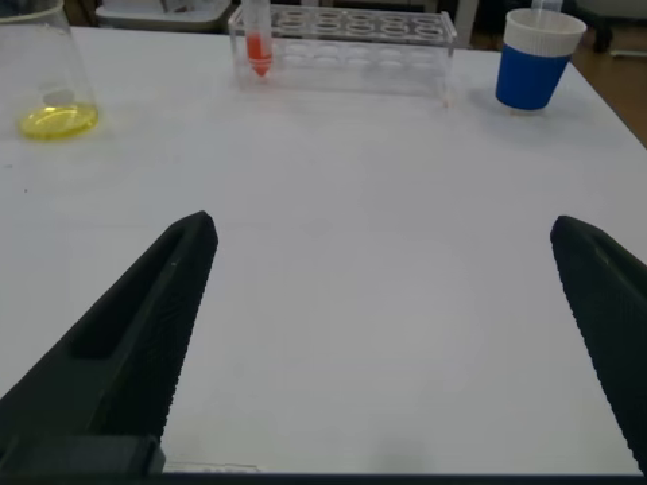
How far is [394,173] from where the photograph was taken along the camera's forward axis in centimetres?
39.3

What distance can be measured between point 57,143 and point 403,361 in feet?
1.24

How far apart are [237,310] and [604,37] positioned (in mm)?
3154

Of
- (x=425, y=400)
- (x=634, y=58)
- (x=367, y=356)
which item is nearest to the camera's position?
(x=425, y=400)

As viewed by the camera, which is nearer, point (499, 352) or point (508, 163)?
point (499, 352)

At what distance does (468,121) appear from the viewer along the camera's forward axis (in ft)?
1.52

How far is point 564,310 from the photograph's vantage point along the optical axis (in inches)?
11.03

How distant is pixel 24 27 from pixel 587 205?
48.5cm

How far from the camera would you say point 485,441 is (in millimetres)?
221

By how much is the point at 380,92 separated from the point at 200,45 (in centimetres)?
27.3

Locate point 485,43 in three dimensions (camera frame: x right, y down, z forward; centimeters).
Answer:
(102.6, -125.2, 269.4)

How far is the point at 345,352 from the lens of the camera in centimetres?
25.9

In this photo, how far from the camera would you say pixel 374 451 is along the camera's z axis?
21.8cm

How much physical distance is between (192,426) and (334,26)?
1.469 feet

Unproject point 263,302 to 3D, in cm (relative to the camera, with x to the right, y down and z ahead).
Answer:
(-3.8, 3.9, 28.7)

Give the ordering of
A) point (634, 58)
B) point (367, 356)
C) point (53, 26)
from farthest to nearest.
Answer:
point (634, 58)
point (53, 26)
point (367, 356)

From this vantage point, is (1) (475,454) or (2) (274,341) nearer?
(1) (475,454)

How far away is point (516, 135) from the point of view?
0.44m

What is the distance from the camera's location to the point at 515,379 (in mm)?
246

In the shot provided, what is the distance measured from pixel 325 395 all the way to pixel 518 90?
39.2 centimetres

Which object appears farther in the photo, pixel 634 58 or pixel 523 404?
pixel 634 58

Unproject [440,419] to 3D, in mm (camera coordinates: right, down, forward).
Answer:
(63, 95, 230)

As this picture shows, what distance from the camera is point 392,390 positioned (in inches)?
9.53
